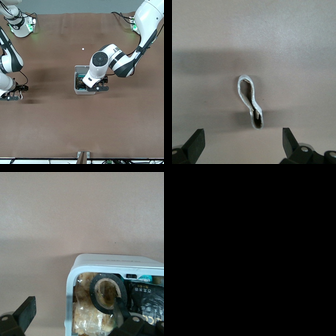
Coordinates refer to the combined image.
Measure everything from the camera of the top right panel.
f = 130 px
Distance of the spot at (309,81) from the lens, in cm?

17.9 centimetres

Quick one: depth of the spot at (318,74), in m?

0.178 metres

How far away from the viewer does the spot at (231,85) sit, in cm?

17.4 centimetres

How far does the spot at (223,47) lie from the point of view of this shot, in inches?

6.4 inches

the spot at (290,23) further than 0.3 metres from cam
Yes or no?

No

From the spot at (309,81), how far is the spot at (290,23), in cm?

7.8 centimetres

